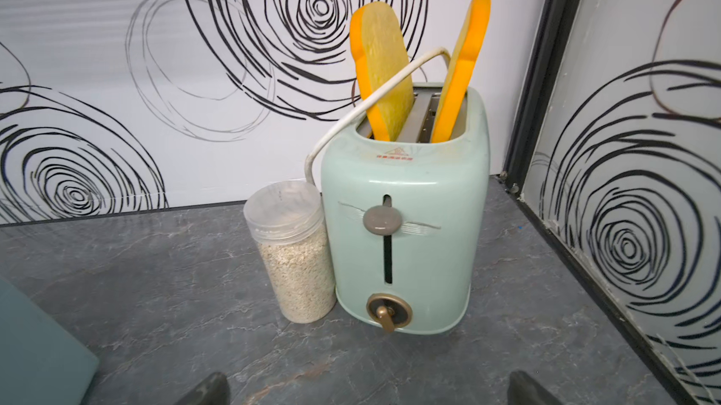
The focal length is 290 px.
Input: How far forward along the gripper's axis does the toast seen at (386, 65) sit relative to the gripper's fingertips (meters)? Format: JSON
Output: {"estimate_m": 0.221}
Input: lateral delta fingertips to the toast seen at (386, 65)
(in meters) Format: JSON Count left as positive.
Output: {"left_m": -0.013}
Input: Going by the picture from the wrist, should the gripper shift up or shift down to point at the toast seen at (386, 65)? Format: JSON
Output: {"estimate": "up"}
